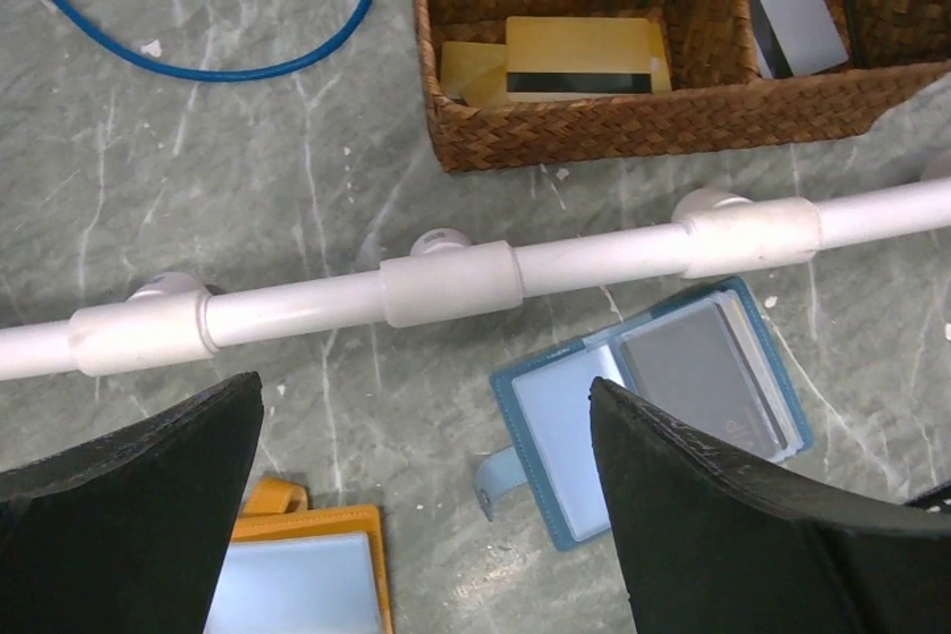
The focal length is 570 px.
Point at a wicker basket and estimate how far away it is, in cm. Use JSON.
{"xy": [731, 111], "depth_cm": 28.1}
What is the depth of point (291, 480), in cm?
32.0
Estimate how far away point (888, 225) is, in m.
0.280
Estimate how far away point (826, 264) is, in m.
0.333
